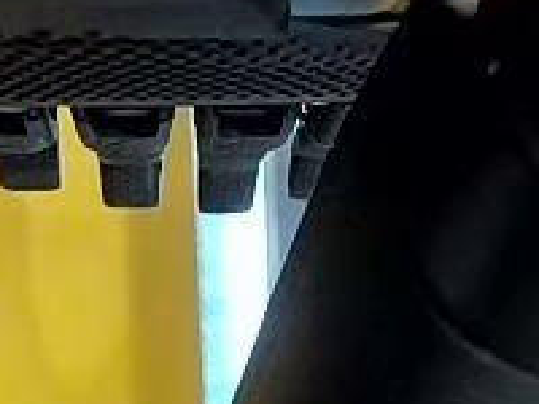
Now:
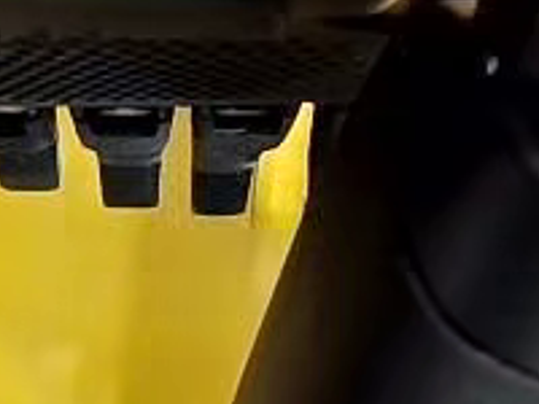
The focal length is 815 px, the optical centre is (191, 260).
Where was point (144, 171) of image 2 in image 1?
on the gripper
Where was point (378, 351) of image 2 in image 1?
on the gripper
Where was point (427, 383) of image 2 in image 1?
on the gripper
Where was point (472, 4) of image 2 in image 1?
on the gripper
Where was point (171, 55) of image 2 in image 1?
on the gripper
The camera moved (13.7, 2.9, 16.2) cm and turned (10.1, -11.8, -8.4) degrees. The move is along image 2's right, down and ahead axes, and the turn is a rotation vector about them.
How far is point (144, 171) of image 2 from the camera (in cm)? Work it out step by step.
Same point in image 1: it moves with the camera, so can't triangulate
Estimated depth ≈ 17.0 cm
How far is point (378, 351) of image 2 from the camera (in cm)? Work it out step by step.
Same point in image 1: it moves with the camera, so can't triangulate
Estimated depth ≈ 6.4 cm
